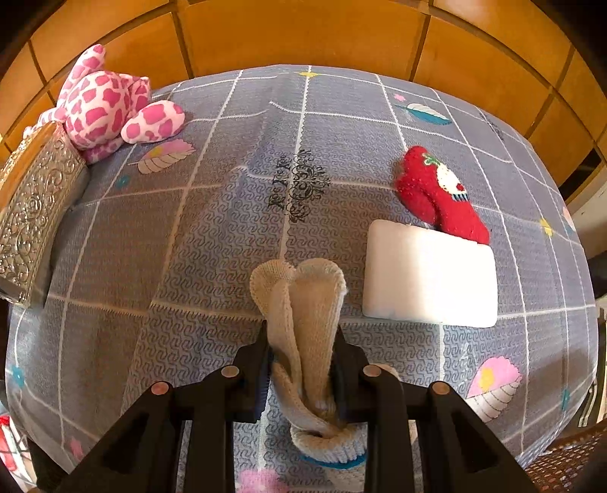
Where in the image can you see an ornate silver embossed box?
[34,212]

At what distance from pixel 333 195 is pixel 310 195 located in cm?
1.8

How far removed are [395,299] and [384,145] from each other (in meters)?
0.16

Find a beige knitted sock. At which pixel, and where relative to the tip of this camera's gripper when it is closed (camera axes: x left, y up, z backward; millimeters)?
(304, 311), offset (-1, 18, 40)

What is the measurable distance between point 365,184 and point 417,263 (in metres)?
0.08

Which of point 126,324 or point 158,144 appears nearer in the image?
point 126,324

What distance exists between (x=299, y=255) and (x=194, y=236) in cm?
7.4

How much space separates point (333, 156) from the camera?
18.4 centimetres

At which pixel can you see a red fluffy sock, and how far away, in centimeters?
(436, 197), 13.1 centimeters

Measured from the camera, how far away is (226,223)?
15.5 cm

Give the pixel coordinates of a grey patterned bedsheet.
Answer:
(213, 235)

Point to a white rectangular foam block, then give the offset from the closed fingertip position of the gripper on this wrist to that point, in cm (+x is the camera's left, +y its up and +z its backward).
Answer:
(429, 277), offset (-7.7, 2.9, 0.6)

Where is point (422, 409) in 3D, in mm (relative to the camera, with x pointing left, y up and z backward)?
(-43, -49, -60)

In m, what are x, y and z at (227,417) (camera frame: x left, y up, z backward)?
(0.021, -0.046, -0.057)

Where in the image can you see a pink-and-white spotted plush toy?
(106,102)

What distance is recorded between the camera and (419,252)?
0.13 metres

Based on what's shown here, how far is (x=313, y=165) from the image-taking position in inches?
7.05

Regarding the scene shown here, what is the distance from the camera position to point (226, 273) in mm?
141

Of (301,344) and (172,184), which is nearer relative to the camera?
(301,344)

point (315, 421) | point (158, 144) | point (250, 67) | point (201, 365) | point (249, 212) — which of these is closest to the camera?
point (315, 421)

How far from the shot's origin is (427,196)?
13.8cm

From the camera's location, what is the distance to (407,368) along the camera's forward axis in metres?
0.12

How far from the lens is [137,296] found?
133 mm
